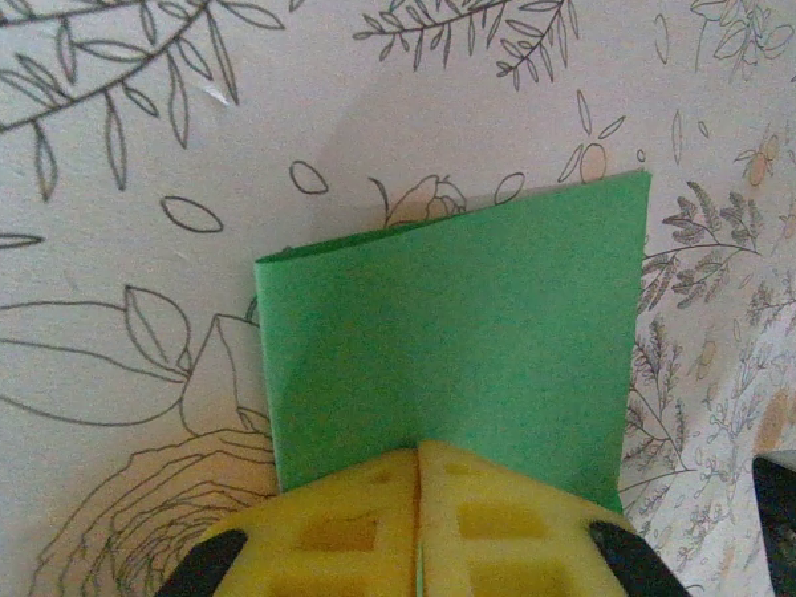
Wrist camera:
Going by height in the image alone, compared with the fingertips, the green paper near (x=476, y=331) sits higher.
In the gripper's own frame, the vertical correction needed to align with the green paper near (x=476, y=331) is 2.3 cm up.
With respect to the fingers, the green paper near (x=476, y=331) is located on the right.
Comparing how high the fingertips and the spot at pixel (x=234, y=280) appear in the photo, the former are lower.
